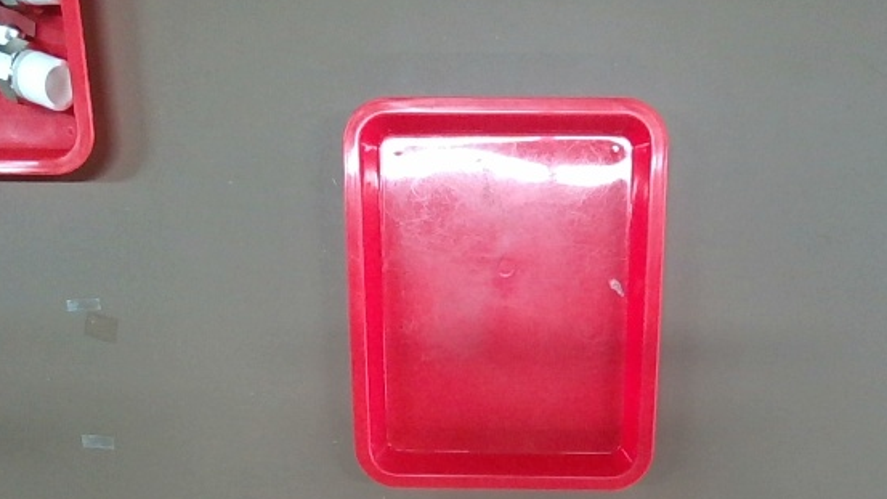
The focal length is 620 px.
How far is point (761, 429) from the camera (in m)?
0.567
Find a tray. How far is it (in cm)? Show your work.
Location: (506, 217)
Edge pixels: (506, 98), (506, 486)
Size in the image = 486 - 98 = 388 px
True size: about 32.9 cm
Depth = focal length * true size / size in the image = 620 * 32.9 / 388 = 52.6 cm
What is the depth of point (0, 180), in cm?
54.6
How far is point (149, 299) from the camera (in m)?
0.561
